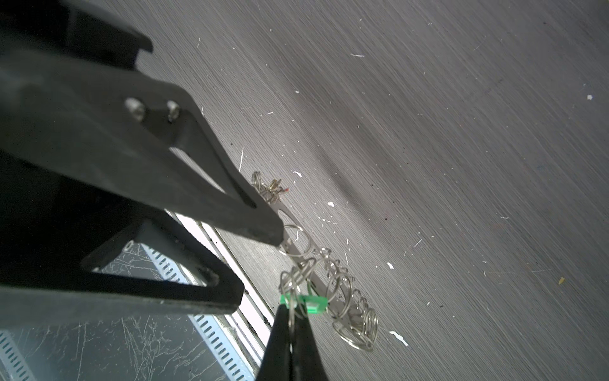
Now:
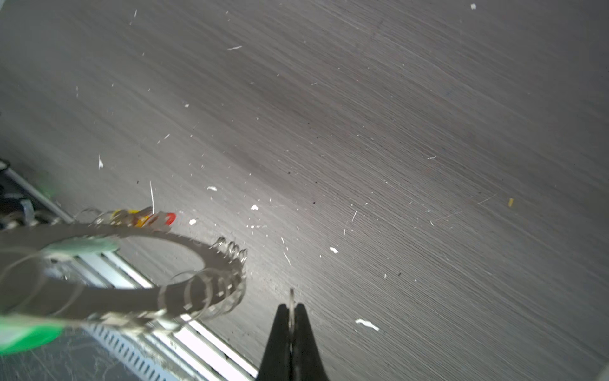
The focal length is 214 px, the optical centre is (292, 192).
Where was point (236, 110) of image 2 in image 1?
[341, 112]
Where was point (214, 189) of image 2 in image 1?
[299, 175]
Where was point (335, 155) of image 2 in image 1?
[418, 184]
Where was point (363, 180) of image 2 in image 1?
[436, 215]
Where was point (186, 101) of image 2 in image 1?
[298, 88]
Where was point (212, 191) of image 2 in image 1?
[297, 176]
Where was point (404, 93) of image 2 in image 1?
[499, 152]
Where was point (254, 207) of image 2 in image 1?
[331, 203]
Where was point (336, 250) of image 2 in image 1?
[392, 267]
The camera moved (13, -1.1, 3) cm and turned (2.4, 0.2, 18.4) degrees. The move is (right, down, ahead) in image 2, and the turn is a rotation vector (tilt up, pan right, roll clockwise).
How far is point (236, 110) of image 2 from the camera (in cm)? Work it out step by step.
Same point in image 1: (341, 112)
Lens distortion: small
With the camera's turn undone = (341, 112) rotated by (-2.4, -0.2, -18.4) degrees = (314, 111)
Disparity in x = 314 - 236 = 78 px
Pixels from centre = 314 - 292 = 22 px
Depth = (focal length * move right - pixels from centre * move ahead) / disparity = (214 * 13 - 22 * 3) / 78 = (2782 - 66) / 78 = 2716 / 78 = 34.8 cm
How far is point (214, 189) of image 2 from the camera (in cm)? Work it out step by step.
Same point in image 1: (299, 175)
Lens distortion: small
With the camera's turn undone = (299, 175) rotated by (-2.4, -0.2, -18.4) degrees = (294, 183)
Disparity in x = 294 - 214 = 80 px
Pixels from centre = 294 - 292 = 2 px
Depth = (focal length * move right - pixels from centre * move ahead) / disparity = (214 * 13 - 2 * 3) / 80 = (2782 - 6) / 80 = 2776 / 80 = 34.7 cm
